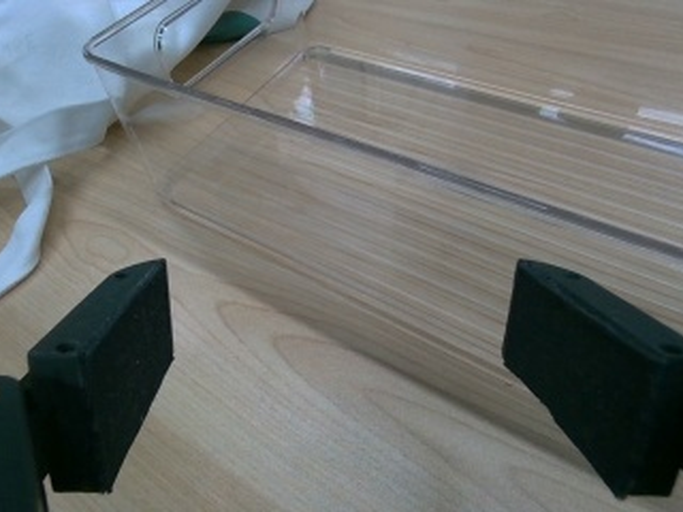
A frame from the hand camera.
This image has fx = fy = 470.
[INFO] the surface at (161, 186) to the surface at (583, 483) straight line: 0.21 metres
[INFO] the surface at (161, 186) behind the surface at (583, 483) (depth): 0.08 metres
[INFO] the surface at (144, 372) depth estimate: 0.08 metres
[INFO] nearest pick (the surface at (218, 378), the surface at (319, 212)): the surface at (218, 378)
[INFO] depth reading for the surface at (677, 306): 0.18 metres
